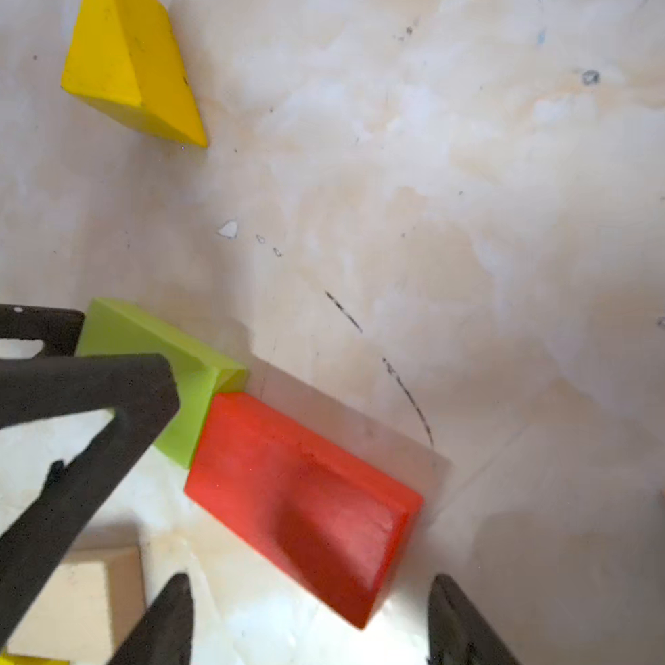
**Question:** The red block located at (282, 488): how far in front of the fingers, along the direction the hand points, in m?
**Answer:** 0.023m along the approach axis.

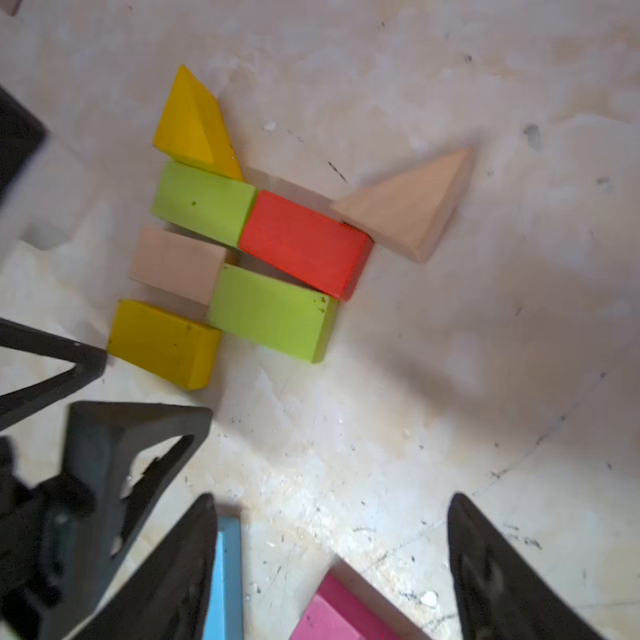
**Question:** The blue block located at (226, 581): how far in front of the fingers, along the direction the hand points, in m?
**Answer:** 0.036m along the approach axis.

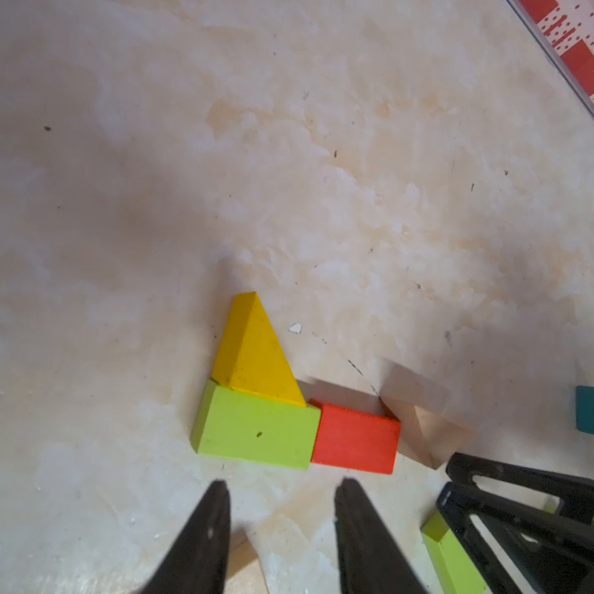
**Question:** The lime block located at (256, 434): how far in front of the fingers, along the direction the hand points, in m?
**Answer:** 0.059m along the approach axis.

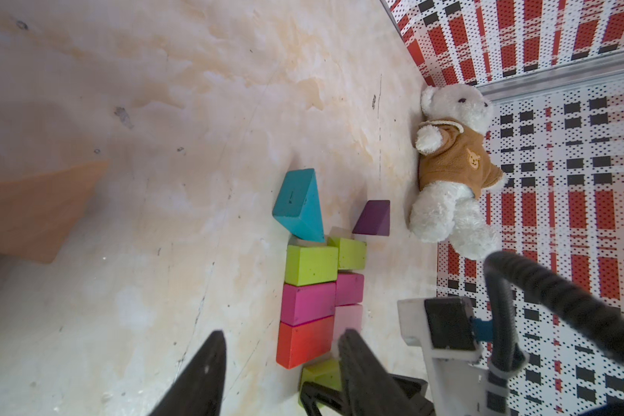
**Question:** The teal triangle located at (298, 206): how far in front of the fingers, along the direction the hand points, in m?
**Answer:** 0.107m along the approach axis.

